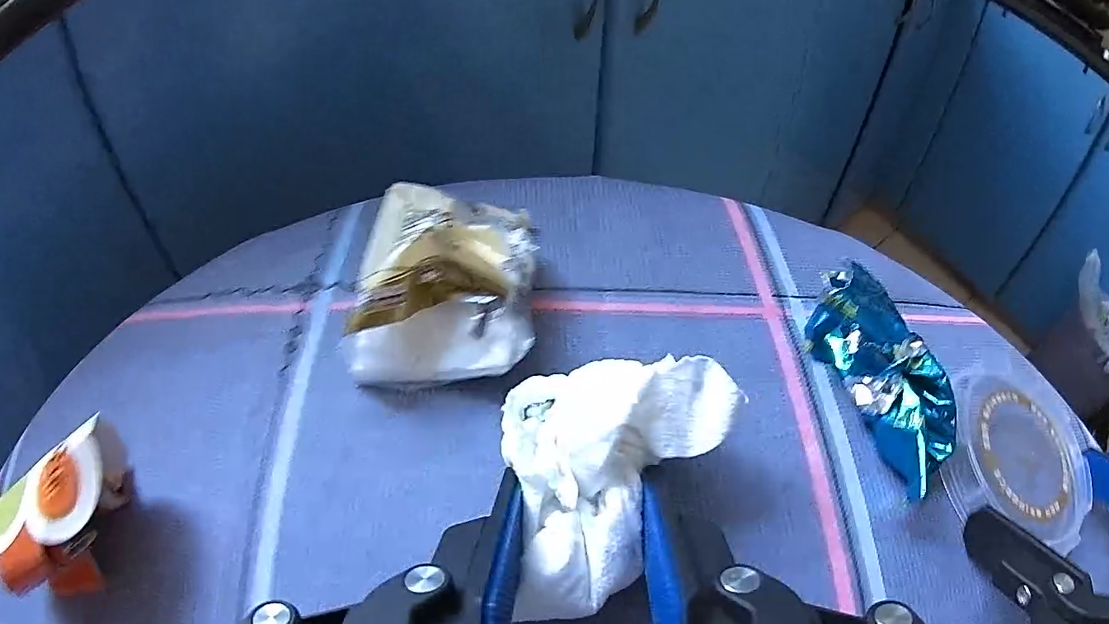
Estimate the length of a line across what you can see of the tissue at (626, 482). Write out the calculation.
Physical size ≈ 5.2 cm
Opposite edges: (618, 359), (634, 580)
Size in the image = sqrt((634 - 618)^2 + (580 - 359)^2) = 222 px
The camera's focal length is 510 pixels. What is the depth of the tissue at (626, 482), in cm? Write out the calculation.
Distance from the camera = focal length * physical size / size in the image = 510 * 5.2 / 222 = 11.9 cm
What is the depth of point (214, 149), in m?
0.225
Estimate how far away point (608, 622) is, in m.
0.115
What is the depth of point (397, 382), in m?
0.147
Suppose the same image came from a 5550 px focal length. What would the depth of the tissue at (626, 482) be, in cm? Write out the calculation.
Distance from the camera = focal length * physical size / size in the image = 5550 * 5.2 / 222 = 130.0 cm
